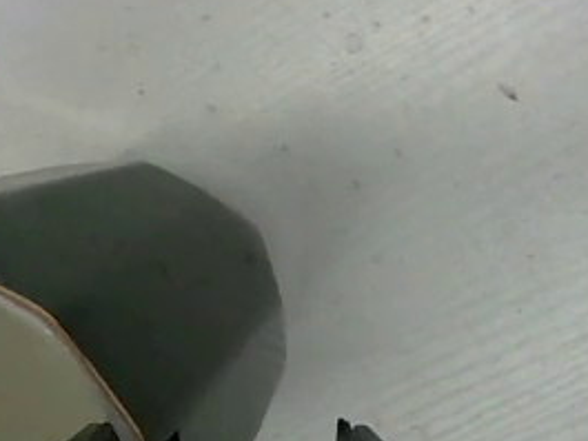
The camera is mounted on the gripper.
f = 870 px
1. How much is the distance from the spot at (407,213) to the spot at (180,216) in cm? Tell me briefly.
Looks like 5.9 cm.
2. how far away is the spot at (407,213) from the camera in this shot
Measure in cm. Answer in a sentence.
It's about 22.1 cm away.
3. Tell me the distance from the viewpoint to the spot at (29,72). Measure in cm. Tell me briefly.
Roughly 22.3 cm from the viewpoint.
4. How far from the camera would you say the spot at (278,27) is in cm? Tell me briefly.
21.9 cm from the camera.
